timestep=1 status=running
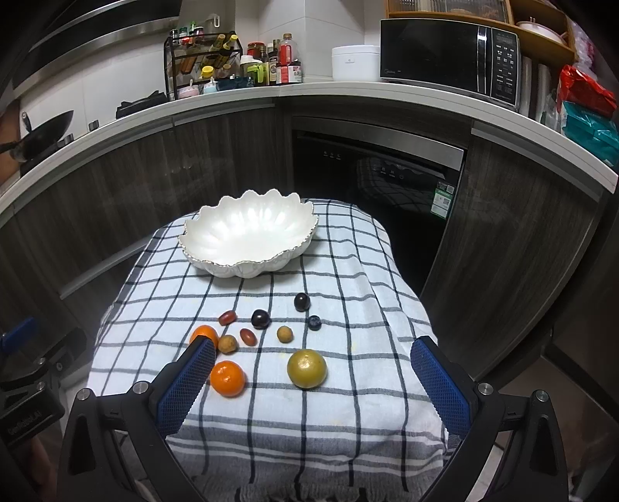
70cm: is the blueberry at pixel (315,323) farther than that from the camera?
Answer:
No
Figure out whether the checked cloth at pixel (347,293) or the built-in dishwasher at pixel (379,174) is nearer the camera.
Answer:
The checked cloth
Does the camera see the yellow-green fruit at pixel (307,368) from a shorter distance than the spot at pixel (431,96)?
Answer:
Yes
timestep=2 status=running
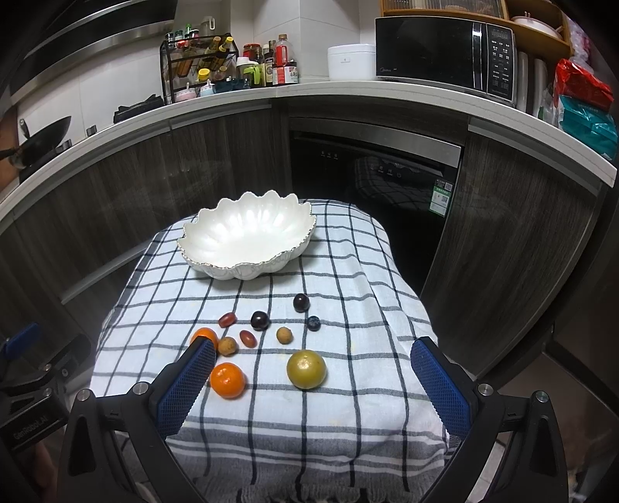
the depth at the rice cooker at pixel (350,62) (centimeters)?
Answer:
Roughly 64.2cm
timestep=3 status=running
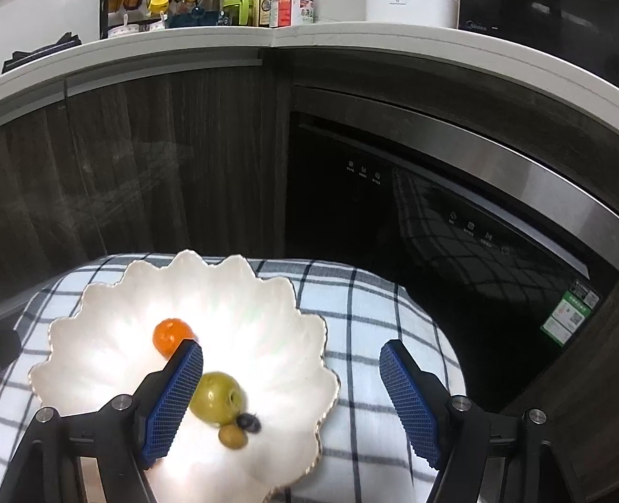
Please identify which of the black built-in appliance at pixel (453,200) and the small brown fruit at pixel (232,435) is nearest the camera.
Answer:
The small brown fruit
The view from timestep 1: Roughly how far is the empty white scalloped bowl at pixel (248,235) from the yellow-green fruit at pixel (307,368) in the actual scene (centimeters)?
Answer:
Roughly 35.6cm
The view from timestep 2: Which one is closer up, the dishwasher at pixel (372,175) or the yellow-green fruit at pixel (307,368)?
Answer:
The yellow-green fruit
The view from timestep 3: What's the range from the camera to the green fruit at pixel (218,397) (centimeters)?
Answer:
Roughly 20.5cm
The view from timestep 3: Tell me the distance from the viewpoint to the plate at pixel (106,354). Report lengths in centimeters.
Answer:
Roughly 24.9cm
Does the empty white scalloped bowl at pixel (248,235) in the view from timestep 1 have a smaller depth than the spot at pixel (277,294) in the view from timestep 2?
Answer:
No
